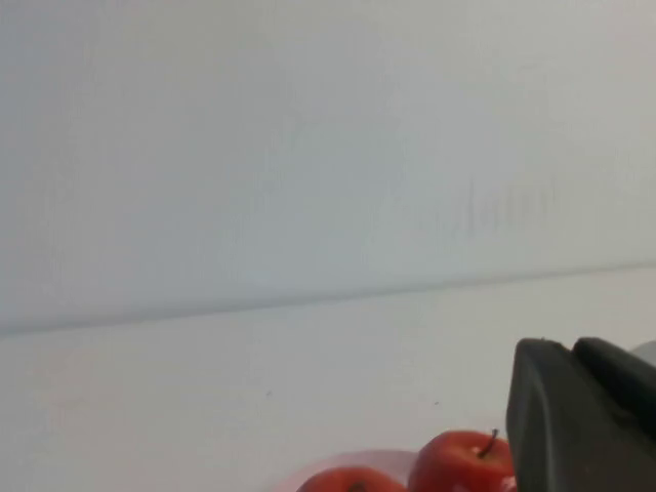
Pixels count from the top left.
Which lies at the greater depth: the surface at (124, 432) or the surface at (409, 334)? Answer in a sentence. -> When the surface at (124, 432) and the surface at (409, 334) are compared by camera distance, the farther is the surface at (409, 334).
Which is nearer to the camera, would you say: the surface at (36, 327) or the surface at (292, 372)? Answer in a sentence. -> Comparing how far the surface at (36, 327) and the surface at (292, 372) are from the camera, the nearer is the surface at (292, 372).
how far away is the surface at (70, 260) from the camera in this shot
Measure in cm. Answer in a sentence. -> Looking through the camera, the surface at (70, 260) is about 71.2 centimetres away.
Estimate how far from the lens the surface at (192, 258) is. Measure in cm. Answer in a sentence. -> The camera is separated from the surface at (192, 258) by 73.7 centimetres.
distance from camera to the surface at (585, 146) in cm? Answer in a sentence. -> In this image, the depth of the surface at (585, 146) is roughly 78.3 centimetres.
